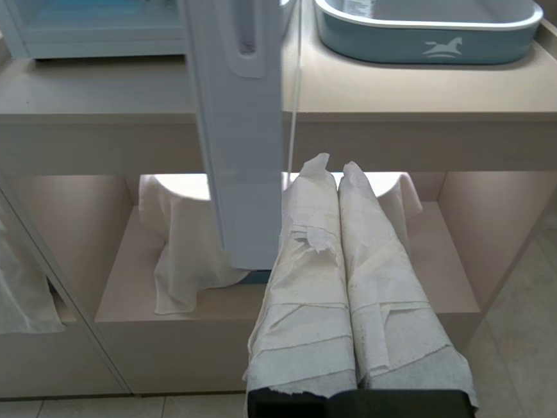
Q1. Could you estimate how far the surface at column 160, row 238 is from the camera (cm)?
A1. 102.7

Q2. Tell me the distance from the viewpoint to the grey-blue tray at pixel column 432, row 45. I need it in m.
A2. 0.595

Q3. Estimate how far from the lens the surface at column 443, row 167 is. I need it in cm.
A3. 58.5

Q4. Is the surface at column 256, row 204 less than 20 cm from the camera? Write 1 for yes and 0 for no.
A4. 0

